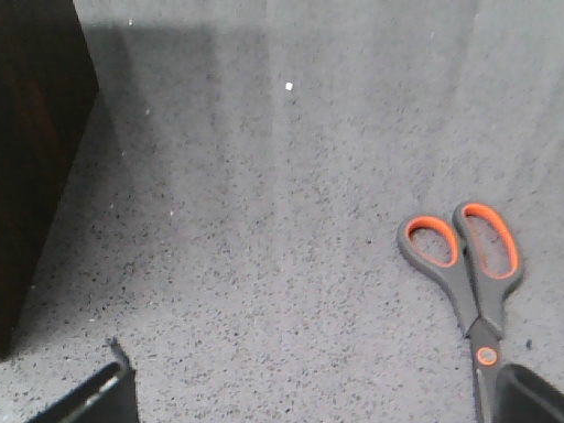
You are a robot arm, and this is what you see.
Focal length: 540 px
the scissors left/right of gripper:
right
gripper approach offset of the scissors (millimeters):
201
